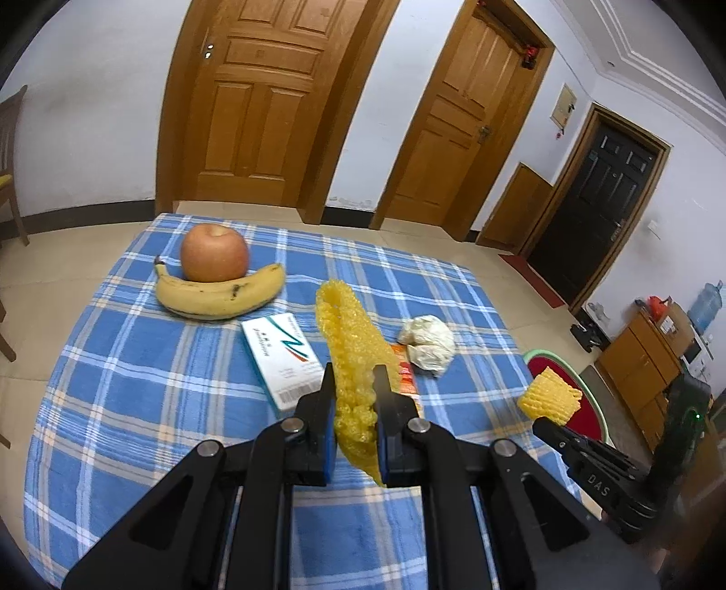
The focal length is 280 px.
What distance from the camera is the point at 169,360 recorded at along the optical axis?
19.4cm

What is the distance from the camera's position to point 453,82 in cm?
142.3

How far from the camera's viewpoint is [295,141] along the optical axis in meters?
1.441

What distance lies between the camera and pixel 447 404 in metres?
0.258

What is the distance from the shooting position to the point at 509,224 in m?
2.405

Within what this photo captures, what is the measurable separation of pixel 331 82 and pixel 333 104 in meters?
0.162

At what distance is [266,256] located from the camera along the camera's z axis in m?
0.341

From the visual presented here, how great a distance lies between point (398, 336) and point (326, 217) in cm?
148.7

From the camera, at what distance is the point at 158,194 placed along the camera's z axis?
1109 millimetres

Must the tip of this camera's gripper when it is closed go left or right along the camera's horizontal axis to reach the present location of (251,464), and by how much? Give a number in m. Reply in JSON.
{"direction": "left", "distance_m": 0.027}

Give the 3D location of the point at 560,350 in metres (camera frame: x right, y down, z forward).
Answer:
(1.396, 0.350, 1.550)

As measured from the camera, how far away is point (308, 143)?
1.475m

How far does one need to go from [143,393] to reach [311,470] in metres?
0.191

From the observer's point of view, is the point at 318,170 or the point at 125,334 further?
the point at 318,170

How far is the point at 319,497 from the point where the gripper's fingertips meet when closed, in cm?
11.1

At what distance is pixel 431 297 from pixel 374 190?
1.443 meters

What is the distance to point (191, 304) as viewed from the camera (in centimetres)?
21.7

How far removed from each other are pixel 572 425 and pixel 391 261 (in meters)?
0.490

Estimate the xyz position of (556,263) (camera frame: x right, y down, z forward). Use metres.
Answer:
(2.082, -0.394, 2.401)

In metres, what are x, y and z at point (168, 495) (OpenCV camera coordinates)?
(-0.046, 0.047, 0.042)

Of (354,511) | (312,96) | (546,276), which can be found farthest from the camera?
(546,276)

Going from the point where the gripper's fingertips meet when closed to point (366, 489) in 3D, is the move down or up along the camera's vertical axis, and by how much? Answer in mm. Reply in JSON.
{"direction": "down", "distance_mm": 106}

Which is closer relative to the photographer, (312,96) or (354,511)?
(354,511)

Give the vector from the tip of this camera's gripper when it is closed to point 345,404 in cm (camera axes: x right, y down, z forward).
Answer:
(-0.5, 0.3, -3.5)

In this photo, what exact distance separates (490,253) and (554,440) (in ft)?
8.393

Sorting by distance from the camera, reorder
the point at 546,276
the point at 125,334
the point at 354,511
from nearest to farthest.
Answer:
the point at 354,511, the point at 125,334, the point at 546,276

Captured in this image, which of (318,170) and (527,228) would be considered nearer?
(318,170)
